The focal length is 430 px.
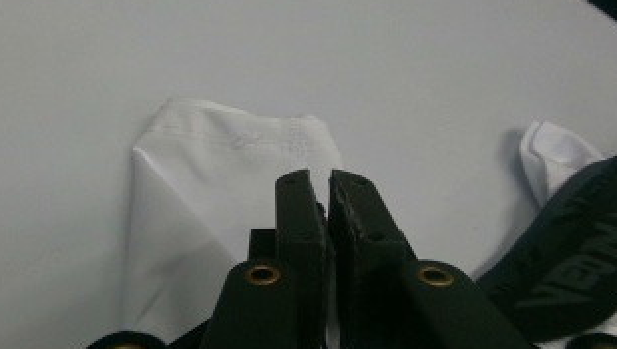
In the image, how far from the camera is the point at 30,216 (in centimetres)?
15.8

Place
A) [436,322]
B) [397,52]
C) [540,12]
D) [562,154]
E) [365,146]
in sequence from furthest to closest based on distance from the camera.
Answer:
1. [540,12]
2. [397,52]
3. [562,154]
4. [365,146]
5. [436,322]

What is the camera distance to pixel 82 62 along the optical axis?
0.21 meters

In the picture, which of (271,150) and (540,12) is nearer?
(271,150)

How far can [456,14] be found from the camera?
0.37 meters

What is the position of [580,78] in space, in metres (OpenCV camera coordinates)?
(0.225, -0.079, 0.372)

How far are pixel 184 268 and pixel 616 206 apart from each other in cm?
21.5

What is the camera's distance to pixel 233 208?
0.621 feet

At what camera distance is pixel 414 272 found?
75 mm

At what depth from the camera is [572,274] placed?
0.21m

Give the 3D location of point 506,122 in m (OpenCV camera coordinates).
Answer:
(0.132, -0.035, 0.297)

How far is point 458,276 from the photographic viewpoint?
2.90 inches

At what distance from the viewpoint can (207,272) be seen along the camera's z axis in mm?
169

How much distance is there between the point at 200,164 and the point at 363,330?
0.14m

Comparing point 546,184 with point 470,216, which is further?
point 546,184

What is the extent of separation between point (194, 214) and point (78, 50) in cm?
11.2

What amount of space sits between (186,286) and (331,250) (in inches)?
3.54

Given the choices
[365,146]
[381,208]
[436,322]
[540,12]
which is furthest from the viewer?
[540,12]

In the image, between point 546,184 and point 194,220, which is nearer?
point 194,220

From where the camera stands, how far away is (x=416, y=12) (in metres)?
0.35

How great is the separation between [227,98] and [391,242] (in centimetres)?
16.8

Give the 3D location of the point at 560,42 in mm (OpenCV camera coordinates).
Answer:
(225, -118, 402)

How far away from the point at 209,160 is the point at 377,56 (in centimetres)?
15.2
